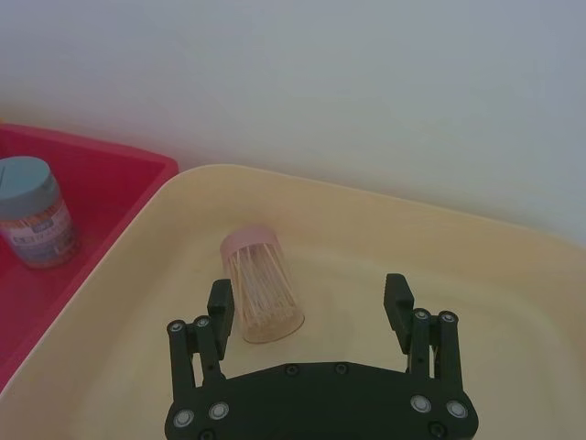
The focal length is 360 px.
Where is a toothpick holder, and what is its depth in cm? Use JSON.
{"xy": [262, 298], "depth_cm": 25.8}
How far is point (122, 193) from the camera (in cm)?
33.9
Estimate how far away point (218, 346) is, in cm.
14.3
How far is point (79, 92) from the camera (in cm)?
35.5
